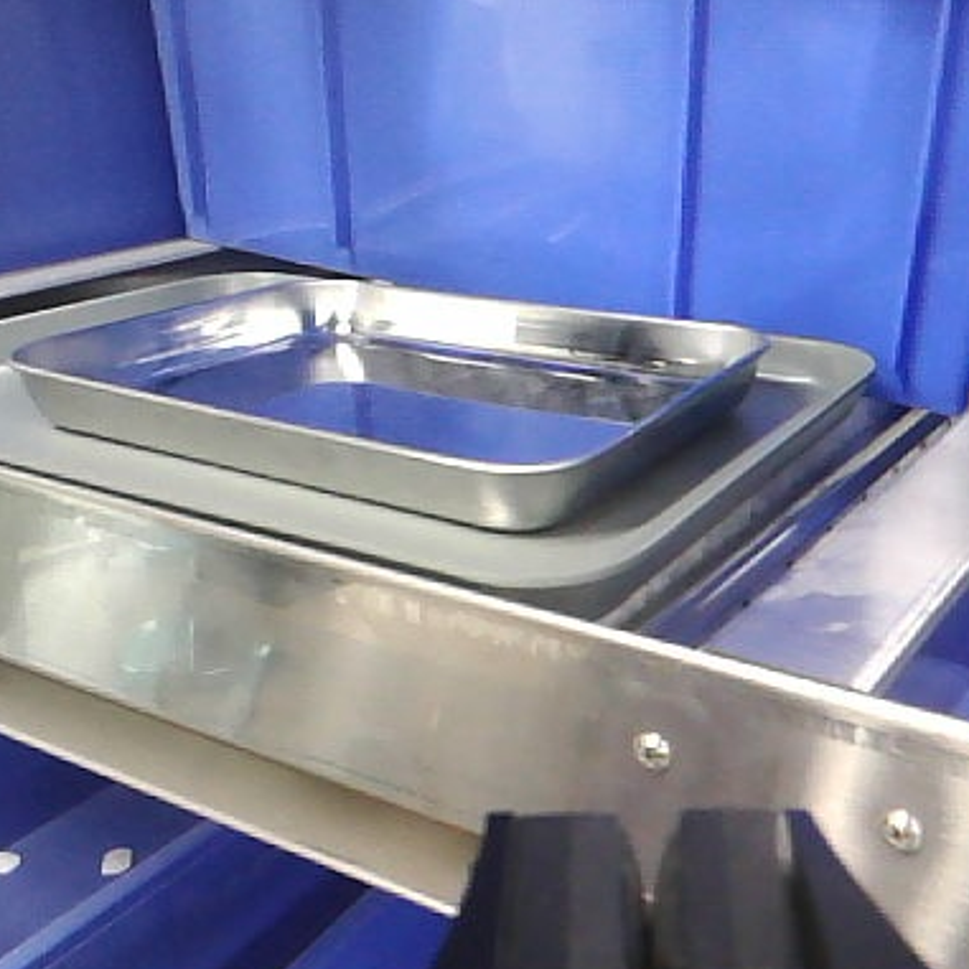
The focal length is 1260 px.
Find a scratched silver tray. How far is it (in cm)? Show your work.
Position in the image: (456, 408)
Edges: (16, 353), (690, 437)
Span in pixels = sqrt((690 - 16)**2 + (437 - 353)**2) = 679 px
True span ~ 24.2 cm
Depth = focal length * true span / span in pixels = 1260 * 24.2 / 679 = 44.9 cm
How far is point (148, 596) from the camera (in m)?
0.342
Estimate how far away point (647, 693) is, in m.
0.266
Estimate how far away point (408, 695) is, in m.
0.305
